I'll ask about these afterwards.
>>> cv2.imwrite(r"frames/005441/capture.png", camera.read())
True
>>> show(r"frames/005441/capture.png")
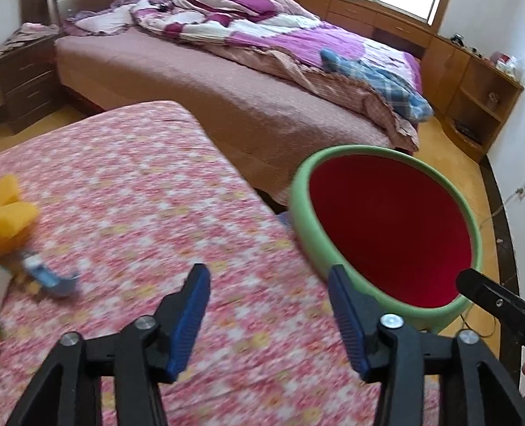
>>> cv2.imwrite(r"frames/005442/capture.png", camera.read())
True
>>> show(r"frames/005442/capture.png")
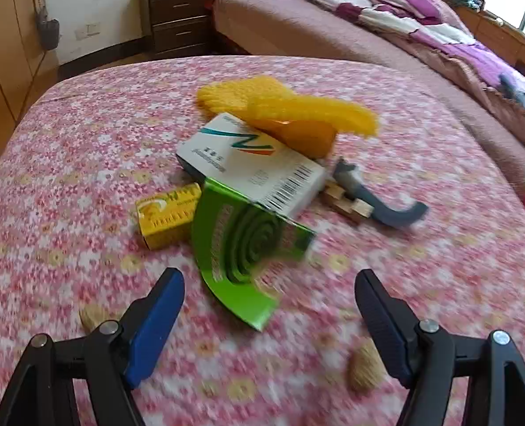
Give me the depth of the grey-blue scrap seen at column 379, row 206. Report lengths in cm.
The camera is 16.7 centimeters from the grey-blue scrap seen at column 379, row 206.
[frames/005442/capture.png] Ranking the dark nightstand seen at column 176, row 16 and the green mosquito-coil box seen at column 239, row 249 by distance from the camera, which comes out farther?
The dark nightstand.
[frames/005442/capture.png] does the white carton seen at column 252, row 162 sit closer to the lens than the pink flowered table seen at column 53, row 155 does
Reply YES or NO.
YES.
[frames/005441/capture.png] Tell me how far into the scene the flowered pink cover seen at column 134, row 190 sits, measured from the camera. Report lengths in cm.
Close to 25.7 centimeters.
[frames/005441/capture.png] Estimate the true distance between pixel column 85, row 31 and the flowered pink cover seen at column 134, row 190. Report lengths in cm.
Roughly 171.5 centimeters in a straight line.
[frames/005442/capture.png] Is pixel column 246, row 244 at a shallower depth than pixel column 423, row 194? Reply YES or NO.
YES.
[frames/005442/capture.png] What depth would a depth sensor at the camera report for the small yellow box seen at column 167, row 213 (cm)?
The small yellow box seen at column 167, row 213 sits about 14.7 centimeters away.
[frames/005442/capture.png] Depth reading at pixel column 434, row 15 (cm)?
Pixel column 434, row 15 sits about 105.5 centimeters away.
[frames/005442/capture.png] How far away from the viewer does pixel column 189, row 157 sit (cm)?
17.1 centimeters or so.
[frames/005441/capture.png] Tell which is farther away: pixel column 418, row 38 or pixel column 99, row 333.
The farther one is pixel column 418, row 38.
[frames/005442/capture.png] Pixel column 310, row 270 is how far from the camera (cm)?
Approximately 15.2 centimeters.
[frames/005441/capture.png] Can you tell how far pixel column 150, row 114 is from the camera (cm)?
About 35.8 centimeters from the camera.
